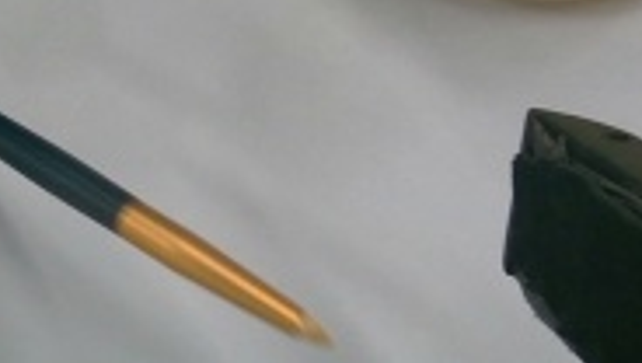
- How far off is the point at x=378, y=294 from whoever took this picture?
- 0.190 m.
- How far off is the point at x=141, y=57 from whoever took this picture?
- 0.218 m.
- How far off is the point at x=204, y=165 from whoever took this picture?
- 0.205 m.
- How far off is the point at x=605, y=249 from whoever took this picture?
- 0.088 m.
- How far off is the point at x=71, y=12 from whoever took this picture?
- 0.226 m.
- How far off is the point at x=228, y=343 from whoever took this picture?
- 0.187 m.
